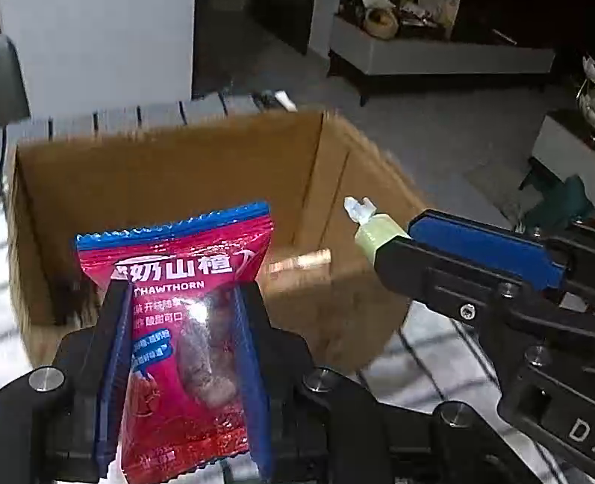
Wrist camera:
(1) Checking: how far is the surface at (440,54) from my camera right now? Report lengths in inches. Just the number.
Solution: 93.0
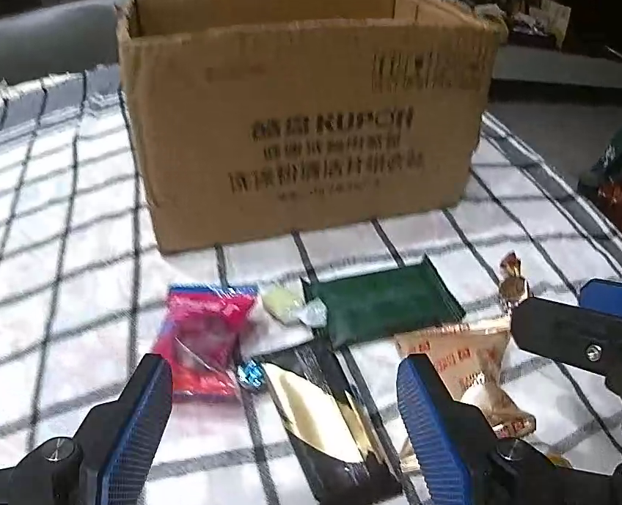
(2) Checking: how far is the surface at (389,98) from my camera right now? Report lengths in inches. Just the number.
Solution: 10.2
